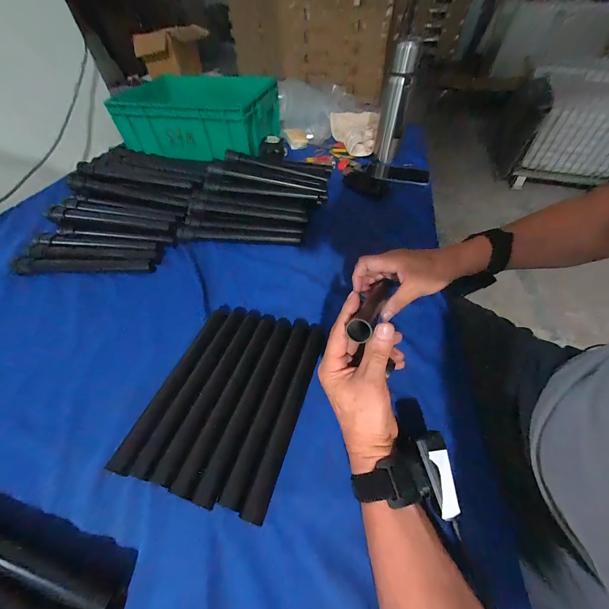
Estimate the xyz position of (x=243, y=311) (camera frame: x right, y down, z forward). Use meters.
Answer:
(-0.097, 0.011, 0.407)

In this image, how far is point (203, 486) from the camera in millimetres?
260

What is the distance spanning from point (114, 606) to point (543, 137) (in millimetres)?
2952

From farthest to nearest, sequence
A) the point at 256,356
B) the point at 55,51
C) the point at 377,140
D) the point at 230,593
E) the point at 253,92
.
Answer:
the point at 55,51 → the point at 253,92 → the point at 377,140 → the point at 256,356 → the point at 230,593

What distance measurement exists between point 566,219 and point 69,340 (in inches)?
28.28

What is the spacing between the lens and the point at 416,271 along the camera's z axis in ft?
1.072

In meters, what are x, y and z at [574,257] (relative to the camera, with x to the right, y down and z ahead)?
(0.365, -0.063, 0.347)

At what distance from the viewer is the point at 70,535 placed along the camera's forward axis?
9.79 inches

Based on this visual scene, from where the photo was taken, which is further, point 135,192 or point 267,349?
point 135,192

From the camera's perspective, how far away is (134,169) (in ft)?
2.021

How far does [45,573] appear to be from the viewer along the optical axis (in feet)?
0.743

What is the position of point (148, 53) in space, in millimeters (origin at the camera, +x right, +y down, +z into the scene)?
(-811, -1304, 1338)

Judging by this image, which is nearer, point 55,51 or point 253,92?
point 253,92

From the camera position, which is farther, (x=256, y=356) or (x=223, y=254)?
(x=223, y=254)

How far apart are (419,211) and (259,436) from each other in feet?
2.142

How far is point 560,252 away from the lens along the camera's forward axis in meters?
0.349

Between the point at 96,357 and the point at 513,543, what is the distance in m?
0.583

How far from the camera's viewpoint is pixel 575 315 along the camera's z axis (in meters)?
1.201

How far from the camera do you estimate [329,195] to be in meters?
0.613

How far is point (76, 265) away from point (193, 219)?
0.755ft

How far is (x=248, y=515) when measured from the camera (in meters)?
0.248

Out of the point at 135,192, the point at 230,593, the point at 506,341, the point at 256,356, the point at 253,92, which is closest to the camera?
the point at 230,593

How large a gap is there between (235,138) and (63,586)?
33.07 inches
